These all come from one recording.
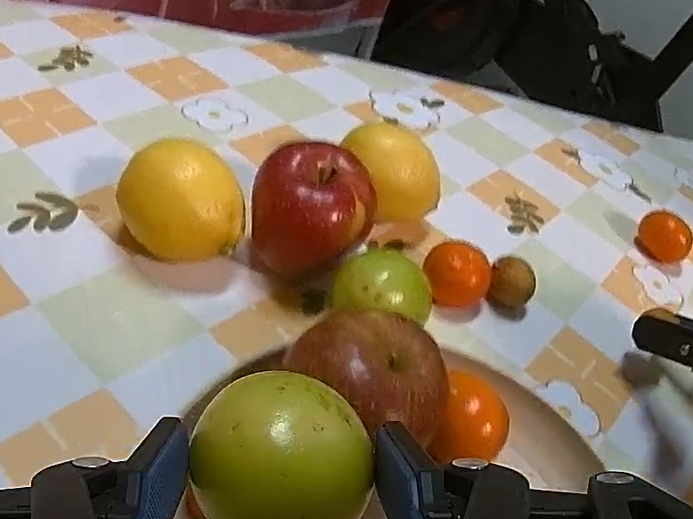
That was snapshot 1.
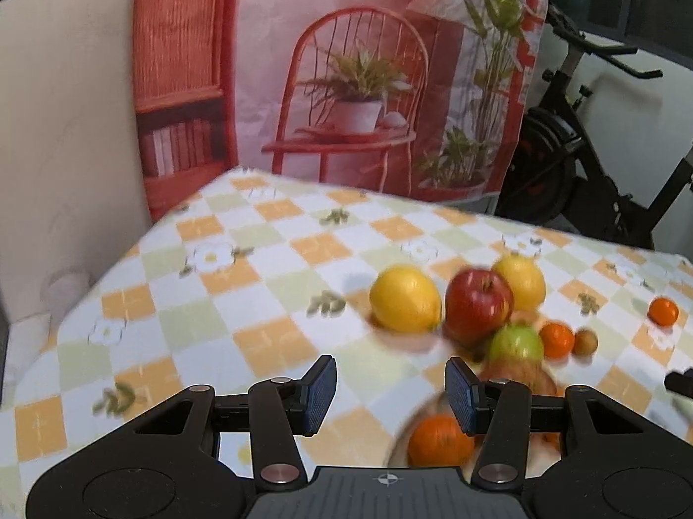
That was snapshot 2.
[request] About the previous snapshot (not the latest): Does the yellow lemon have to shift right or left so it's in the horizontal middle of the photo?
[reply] right
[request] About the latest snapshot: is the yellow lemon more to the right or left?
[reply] right
